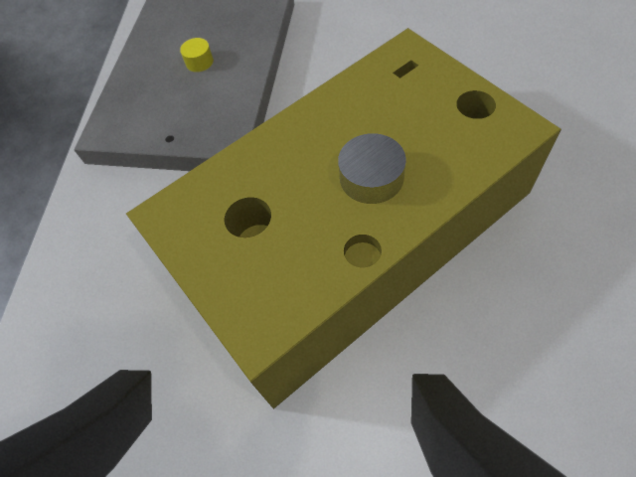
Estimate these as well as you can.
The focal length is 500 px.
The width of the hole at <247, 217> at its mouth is 2.1cm.
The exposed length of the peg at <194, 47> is 1.1cm.
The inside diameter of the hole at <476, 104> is 1.8cm.
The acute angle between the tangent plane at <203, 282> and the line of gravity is 90 deg.
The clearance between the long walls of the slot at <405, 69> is 0.6cm.
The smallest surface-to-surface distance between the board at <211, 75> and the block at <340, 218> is 1.7cm.
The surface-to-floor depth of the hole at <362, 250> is 0.7cm.
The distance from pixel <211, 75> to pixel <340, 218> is 16.0cm.
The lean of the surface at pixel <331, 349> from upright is 0 deg.
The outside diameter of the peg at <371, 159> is 2.8cm.
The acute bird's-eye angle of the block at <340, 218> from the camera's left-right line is 39 deg.
